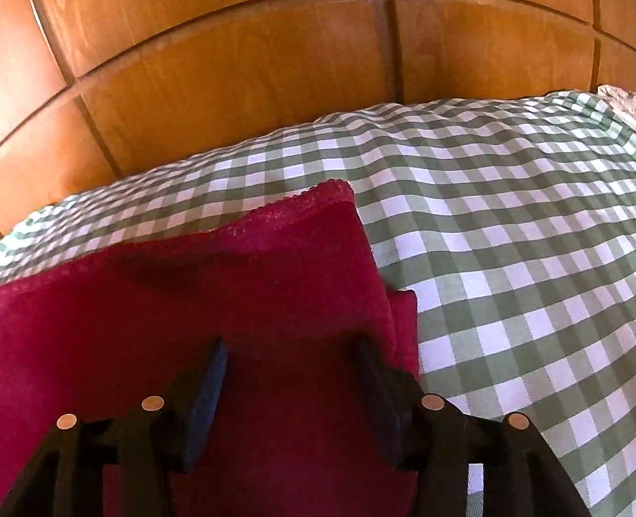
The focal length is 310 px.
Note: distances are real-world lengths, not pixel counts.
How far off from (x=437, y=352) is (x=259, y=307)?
77 millimetres

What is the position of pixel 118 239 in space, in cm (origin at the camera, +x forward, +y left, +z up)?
(19.6, 15.1, 1.6)

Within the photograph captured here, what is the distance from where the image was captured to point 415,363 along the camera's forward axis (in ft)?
0.36

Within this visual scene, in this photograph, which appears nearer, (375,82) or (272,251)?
(272,251)

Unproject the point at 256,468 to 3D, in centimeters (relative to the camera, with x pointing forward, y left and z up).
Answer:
(8.6, 2.0, -7.3)

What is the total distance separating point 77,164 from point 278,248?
0.40 m

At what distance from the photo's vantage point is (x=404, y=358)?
0.11 meters

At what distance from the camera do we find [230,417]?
98 millimetres

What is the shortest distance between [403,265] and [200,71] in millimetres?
307

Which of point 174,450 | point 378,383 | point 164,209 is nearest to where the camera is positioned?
point 174,450

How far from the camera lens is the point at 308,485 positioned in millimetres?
82

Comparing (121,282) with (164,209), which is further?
(164,209)

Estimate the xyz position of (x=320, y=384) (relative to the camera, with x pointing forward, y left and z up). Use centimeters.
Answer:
(10.4, -0.1, -4.6)

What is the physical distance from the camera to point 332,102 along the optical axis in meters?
0.33

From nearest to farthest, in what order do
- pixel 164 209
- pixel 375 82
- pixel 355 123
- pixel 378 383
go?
pixel 378 383 → pixel 164 209 → pixel 355 123 → pixel 375 82

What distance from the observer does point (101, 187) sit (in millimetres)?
323

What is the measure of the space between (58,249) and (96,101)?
20.4cm

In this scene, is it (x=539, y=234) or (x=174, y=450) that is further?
(x=539, y=234)

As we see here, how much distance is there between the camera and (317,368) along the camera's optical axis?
0.11m

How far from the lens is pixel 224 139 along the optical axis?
13.67 inches

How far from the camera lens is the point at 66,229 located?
235 millimetres

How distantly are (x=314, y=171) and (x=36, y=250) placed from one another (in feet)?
1.03

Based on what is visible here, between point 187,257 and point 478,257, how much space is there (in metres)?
0.15
